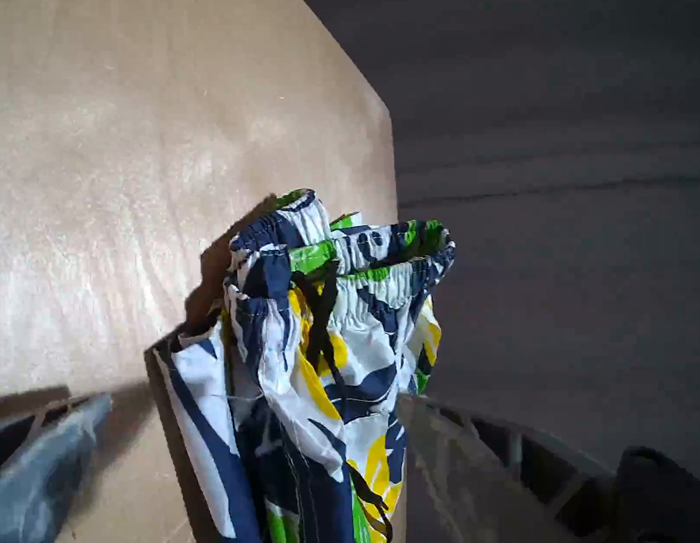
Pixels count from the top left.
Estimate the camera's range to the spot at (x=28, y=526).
0.059m

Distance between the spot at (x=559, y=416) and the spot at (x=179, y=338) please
1.080m

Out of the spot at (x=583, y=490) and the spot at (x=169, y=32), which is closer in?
The spot at (x=583, y=490)

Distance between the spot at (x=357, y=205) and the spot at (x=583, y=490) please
0.365m

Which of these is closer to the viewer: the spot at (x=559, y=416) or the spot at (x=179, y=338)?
The spot at (x=179, y=338)

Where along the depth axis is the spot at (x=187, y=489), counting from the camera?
0.166m

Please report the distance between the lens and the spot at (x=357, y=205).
0.418m

